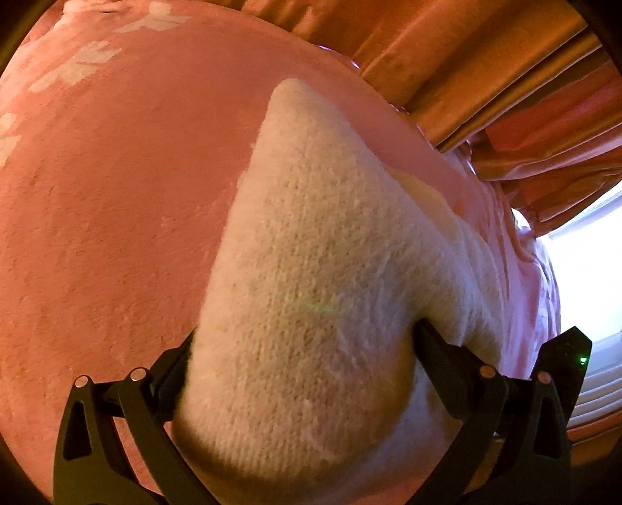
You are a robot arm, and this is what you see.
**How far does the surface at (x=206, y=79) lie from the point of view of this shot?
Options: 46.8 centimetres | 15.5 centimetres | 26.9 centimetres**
15.5 centimetres

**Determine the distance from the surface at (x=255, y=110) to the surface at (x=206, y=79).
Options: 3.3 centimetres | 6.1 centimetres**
6.1 centimetres

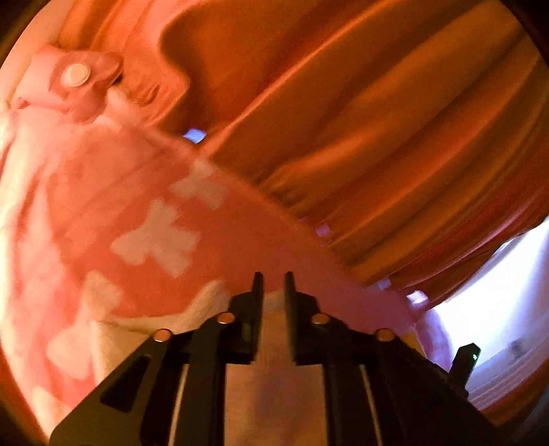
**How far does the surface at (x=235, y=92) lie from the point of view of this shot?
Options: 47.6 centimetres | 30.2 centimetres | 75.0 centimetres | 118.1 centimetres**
30.2 centimetres

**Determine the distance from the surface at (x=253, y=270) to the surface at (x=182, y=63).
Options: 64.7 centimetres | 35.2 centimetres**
35.2 centimetres

